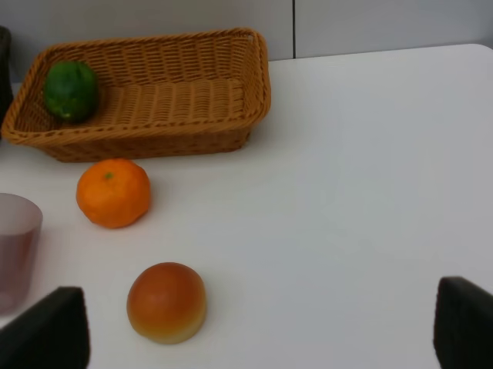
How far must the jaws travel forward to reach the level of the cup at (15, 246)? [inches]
About 10.9 in.

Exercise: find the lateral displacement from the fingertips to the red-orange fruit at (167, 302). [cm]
6.6 cm left, more or less.

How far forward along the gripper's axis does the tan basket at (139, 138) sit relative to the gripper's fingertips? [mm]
About 387 mm along the axis.

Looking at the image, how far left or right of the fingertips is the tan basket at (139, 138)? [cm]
Close to 11.8 cm left.

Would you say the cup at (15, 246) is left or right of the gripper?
Left!

